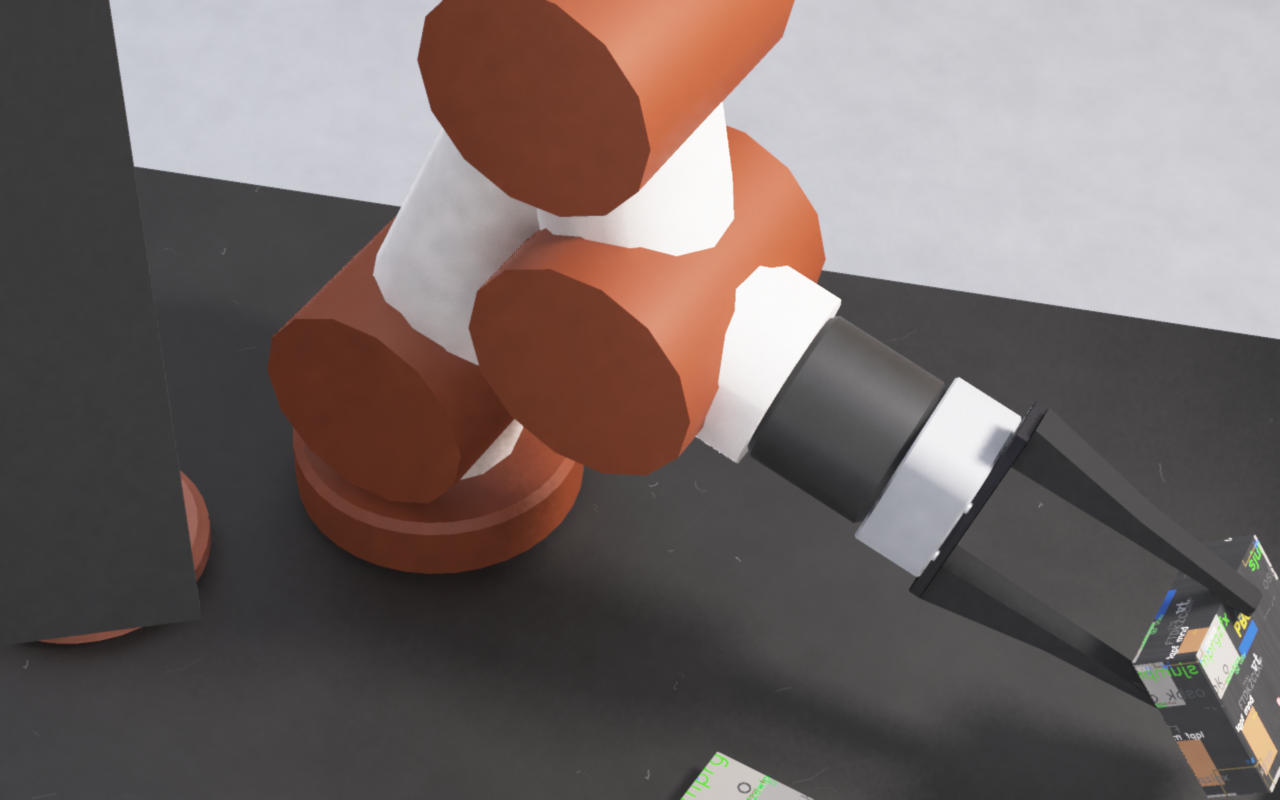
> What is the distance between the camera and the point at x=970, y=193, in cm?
248.6 centimeters.
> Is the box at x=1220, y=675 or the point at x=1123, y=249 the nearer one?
Going with the box at x=1220, y=675.
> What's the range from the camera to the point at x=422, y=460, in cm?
Looks like 125.7 centimeters.
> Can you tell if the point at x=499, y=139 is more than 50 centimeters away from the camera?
yes
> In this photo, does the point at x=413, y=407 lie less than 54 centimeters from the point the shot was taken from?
no
